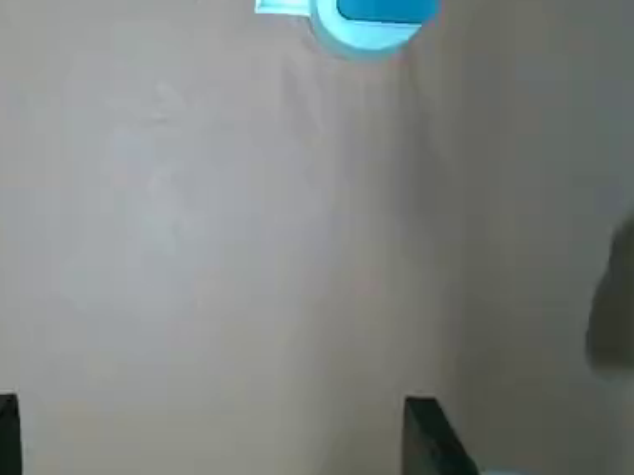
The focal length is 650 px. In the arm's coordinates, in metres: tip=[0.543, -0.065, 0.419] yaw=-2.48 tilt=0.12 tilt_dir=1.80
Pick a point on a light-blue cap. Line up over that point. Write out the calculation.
Light-blue cap: pixel (370, 0)
Spot straight below the gripper: (274, 139)
Offset right in the image: about 0.058 m
Offset up in the image: about 0.105 m
Image right, in the arm's axes = (cos(yaw), sin(yaw)) = (cos(-2.48), sin(-2.48)) = (-0.789, -0.614)
Image up, in the arm's axes = (-sin(yaw), cos(yaw)) = (0.614, -0.789)
Move = offset right * image right + offset up * image up = 0.058 * (-0.789, -0.614) + 0.105 * (0.614, -0.789) = (0.019, -0.118) m
New position = tip + move = (0.543, -0.065) + (0.019, -0.118) = (0.562, -0.183) m
Length of the move = sqrt(0.019^2 + (-0.118)^2) = 0.120 m
Lined up before the move (within 0.02 m)? 0.120 >= 0.02, so no
